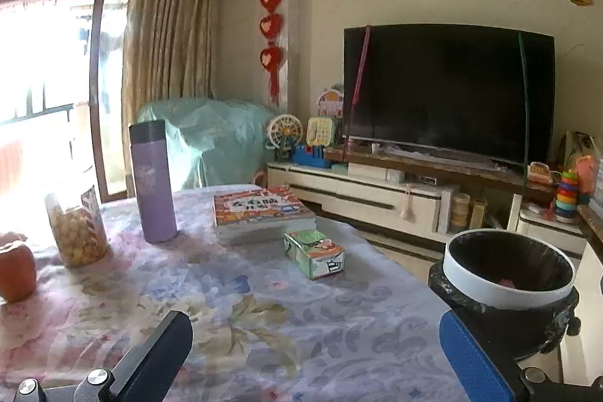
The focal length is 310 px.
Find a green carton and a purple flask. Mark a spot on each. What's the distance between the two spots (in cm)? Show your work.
Green carton: at (314, 253), depth: about 36.7 cm
Purple flask: at (154, 180), depth: about 42.4 cm
Offset across the image: about 27.0 cm
Depth offset = 42.4 - 36.7 = 5.7 cm
Straight-line distance = sqrt(offset across the image^2 + depth offset^2) = sqrt(27.0^2 + 5.7^2) = 27.6 cm
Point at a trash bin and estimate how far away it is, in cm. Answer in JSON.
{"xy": [507, 297], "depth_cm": 28.1}
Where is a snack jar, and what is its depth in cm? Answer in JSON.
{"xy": [76, 229], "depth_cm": 35.4}
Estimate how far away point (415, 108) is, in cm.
148.3
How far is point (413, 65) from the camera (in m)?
1.399
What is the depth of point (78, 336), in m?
0.234
